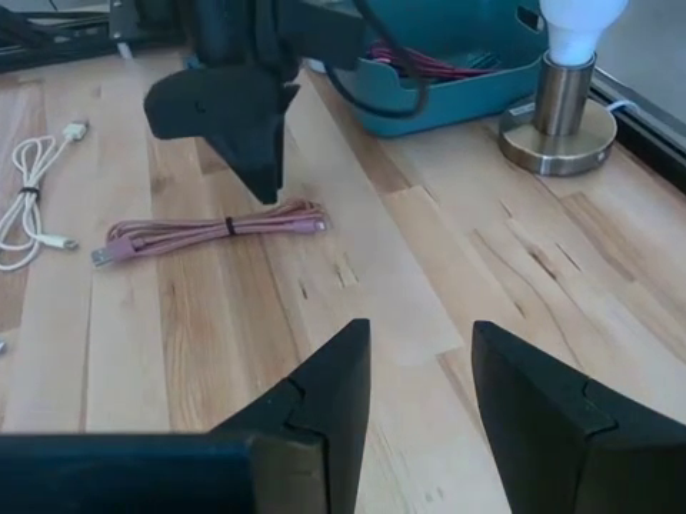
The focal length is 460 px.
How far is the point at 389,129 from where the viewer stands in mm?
413

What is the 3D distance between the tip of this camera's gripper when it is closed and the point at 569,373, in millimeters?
39

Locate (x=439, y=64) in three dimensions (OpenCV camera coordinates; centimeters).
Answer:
(9.3, -18.4, 44.1)

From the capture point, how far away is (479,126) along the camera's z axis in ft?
1.407

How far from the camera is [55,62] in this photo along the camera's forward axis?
0.576 m

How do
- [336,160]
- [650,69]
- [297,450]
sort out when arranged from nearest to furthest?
1. [297,450]
2. [336,160]
3. [650,69]

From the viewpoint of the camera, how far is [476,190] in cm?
37.0

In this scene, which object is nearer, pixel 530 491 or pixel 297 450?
pixel 297 450

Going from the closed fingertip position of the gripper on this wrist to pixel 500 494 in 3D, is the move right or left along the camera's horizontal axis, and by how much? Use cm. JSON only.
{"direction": "right", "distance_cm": 5.8}

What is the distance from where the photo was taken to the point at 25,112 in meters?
0.505

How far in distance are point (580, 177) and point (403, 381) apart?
23.6 cm

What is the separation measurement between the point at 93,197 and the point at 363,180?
22.5 centimetres

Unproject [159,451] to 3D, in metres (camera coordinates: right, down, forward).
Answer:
(-0.014, 0.015, 0.037)

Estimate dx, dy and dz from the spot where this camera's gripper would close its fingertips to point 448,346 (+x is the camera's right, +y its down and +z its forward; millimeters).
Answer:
(45, 35, 171)

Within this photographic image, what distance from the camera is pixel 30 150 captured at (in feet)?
1.498

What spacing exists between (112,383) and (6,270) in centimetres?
14.1

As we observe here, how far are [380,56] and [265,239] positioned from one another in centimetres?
22.5

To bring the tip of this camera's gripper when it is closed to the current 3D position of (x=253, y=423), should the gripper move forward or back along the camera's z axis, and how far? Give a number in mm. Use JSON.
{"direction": "back", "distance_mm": 47}

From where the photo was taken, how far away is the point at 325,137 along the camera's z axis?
17.15 inches

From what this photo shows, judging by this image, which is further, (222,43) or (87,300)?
(87,300)

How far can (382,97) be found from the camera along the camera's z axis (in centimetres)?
38.7

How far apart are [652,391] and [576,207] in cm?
15.3

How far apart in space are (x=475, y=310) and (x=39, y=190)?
1.197 ft

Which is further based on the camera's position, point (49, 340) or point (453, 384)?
point (49, 340)

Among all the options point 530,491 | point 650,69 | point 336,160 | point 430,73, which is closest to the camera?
point 530,491

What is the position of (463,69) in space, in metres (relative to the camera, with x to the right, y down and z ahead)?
(0.115, -0.179, 0.435)

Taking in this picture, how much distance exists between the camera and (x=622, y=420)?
5.9 cm
